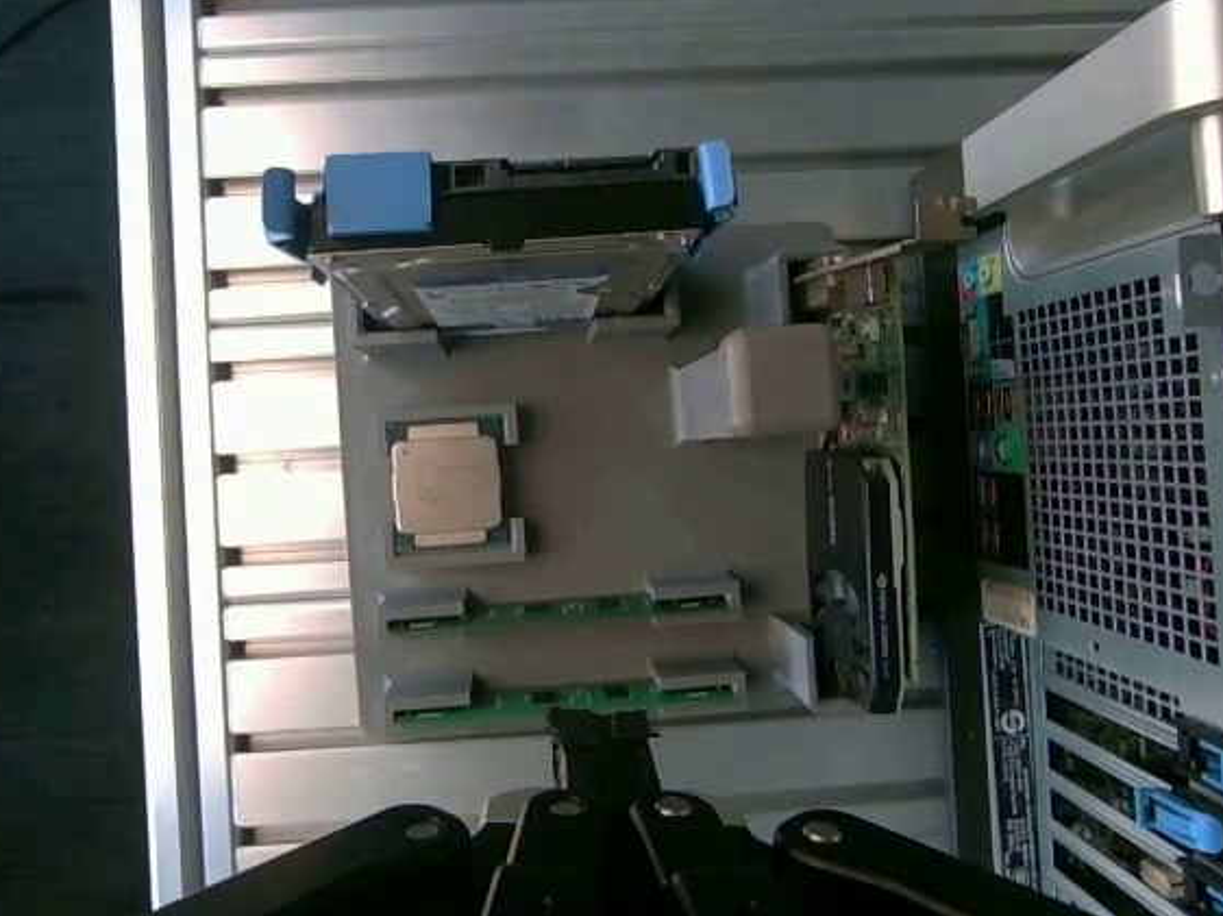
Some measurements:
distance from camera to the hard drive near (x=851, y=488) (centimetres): 30.3
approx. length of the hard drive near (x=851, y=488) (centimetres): 9.0
